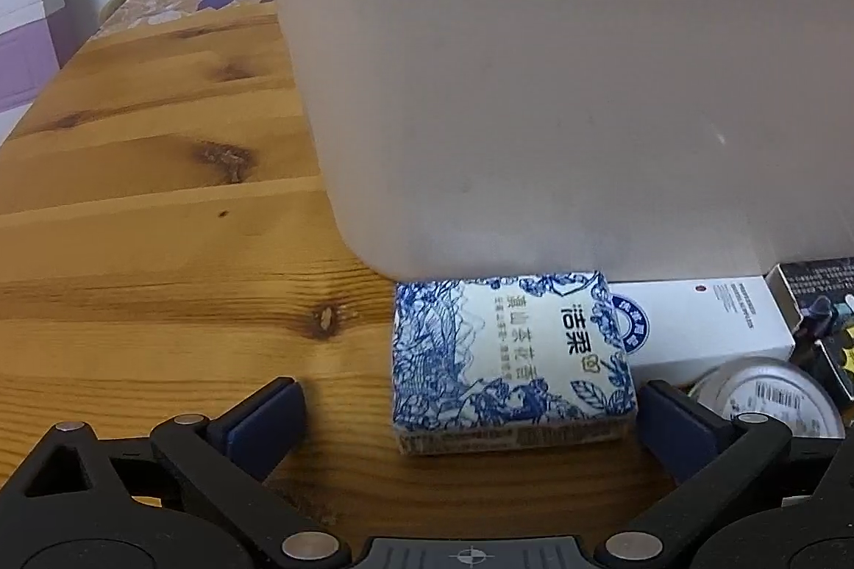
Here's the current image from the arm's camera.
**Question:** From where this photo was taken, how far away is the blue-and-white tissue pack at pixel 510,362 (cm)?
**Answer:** 14 centimetres

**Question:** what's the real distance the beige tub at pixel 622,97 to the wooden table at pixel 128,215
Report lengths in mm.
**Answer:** 212 millimetres

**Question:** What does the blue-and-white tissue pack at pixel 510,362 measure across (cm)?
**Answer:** 6 centimetres

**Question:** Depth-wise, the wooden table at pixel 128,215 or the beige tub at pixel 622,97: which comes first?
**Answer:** the beige tub

